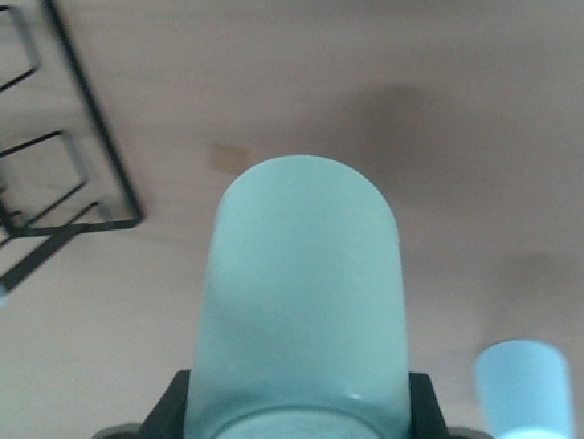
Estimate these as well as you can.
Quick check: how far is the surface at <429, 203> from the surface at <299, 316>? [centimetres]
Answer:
I get 25.8cm.
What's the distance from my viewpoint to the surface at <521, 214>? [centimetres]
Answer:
I'd say 35.1cm.
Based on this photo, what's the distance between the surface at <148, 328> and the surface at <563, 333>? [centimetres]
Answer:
Somewhere around 36.9cm.
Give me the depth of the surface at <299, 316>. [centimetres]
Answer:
Around 12.9cm.
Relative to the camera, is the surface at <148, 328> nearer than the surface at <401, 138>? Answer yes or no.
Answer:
no
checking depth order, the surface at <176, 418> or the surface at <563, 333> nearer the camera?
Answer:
The surface at <176, 418> is closer.
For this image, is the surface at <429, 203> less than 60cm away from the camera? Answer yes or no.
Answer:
yes
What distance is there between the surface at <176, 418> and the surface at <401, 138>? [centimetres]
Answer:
25.4cm or so.
